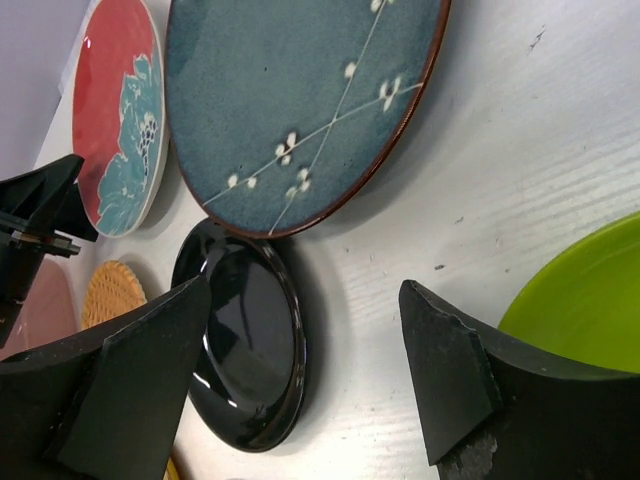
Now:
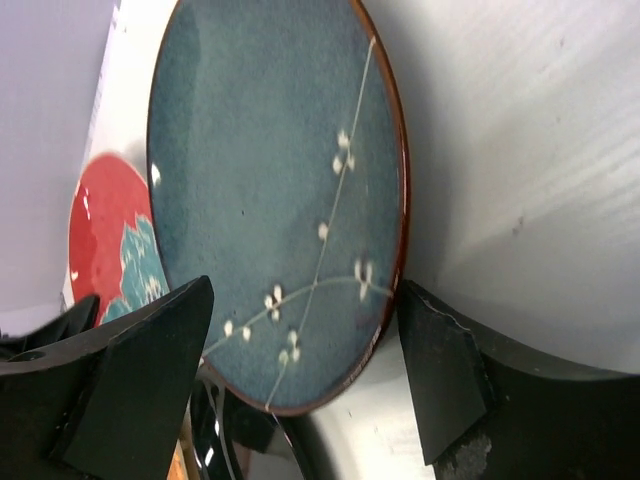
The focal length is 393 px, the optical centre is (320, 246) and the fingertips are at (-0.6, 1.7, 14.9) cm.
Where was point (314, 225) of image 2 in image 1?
[342, 66]
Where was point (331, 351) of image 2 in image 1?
[346, 167]
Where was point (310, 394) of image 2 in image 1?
[320, 206]
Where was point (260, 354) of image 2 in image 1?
[265, 196]
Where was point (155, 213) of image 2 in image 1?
[167, 74]
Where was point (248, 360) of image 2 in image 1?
[252, 203]
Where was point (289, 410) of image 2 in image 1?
[295, 227]
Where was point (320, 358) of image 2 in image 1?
[333, 178]
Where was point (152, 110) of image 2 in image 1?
out of view
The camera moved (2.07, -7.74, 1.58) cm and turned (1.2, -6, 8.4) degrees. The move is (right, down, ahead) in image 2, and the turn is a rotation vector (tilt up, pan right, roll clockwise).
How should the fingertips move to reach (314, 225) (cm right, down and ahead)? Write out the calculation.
Match in image 1: (342, 66)
Lens distortion: small
With the camera's turn undone = (342, 66) rotated by (-1.2, 6, -8.4) degrees = (357, 70)
Disparity in y = 70 - 225 = -155 px
Pixels from centre = 70 - 246 = -176 px
Depth = (focal length × move down - pixels from centre × move ahead) / disparity = (393 × (-7.74) - (-176) × 1.58) / (-155) = (-3041.82 - (-278.08)) / (-155) = -2763.74 / (-155) = 17.8 cm
Right of the camera = (x - centre x) × depth / focal length = (314 - 320) × 17.8 / 393 = -0.3 cm
Down from the camera = (y - centre y) × depth / focal length = (225 - 246) × 17.8 / 393 = -1.0 cm
From the fingertips = (right, down, depth) - fingertips = (-0.3, -1.0, 17.8) - (-0.6, 1.7, 14.9) = (0.3, -2.7, 2.9) cm
If I closed now, would that point be between the fingertips? no
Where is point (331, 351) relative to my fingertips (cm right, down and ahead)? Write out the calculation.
Match in image 1: (346, 167)
Lens distortion: small
With the camera's turn undone = (346, 167) rotated by (-1.2, 6, -8.4) degrees = (376, 169)
Disparity in y = 169 - 351 = -182 px
Pixels from centre = 169 - 246 = -77 px
Depth = (focal length × move down - pixels from centre × move ahead) / disparity = (393 × (-7.74) - (-77) × 1.58) / (-182) = (-3041.82 - (-121.66)) / (-182) = -2920.16 / (-182) = 16.0 cm
Right of the camera = (x - centre x) × depth / focal length = (331 - 320) × 16.0 / 393 = 0.4 cm
Down from the camera = (y - centre y) × depth / focal length = (351 - 246) × 16.0 / 393 = 4.3 cm
From the fingertips = (right, down, depth) - fingertips = (0.4, 4.3, 16.0) - (-0.6, 1.7, 14.9) = (1.0, 2.6, 1.1) cm
If I closed now, would that point be between the fingertips? no
